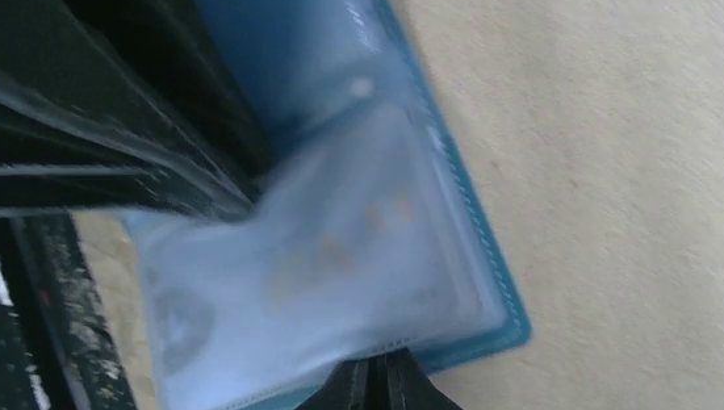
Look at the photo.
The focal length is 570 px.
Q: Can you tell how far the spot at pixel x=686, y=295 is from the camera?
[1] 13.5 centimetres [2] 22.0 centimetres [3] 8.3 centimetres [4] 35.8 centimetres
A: [1] 13.5 centimetres
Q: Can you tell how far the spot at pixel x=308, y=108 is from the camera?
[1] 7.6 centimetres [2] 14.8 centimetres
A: [2] 14.8 centimetres
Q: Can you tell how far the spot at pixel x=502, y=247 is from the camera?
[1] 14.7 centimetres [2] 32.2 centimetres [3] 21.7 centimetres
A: [1] 14.7 centimetres
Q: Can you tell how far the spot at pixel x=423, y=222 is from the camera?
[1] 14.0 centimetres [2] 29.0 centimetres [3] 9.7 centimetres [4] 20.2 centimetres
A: [1] 14.0 centimetres
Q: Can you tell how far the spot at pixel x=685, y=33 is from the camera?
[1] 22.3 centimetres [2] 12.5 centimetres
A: [2] 12.5 centimetres
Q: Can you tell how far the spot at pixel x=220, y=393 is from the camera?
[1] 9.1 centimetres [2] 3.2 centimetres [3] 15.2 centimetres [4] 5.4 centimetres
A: [3] 15.2 centimetres
